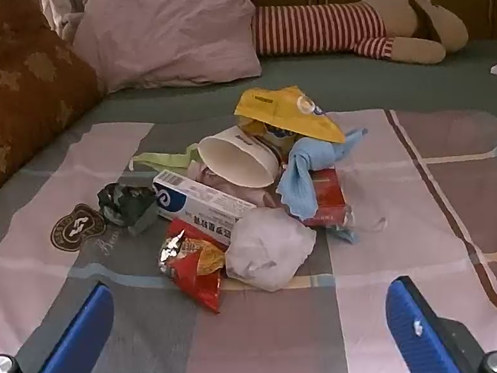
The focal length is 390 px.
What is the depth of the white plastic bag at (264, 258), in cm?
34.6
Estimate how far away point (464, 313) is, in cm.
29.6
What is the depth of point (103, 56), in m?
0.891
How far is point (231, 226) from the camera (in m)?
0.394
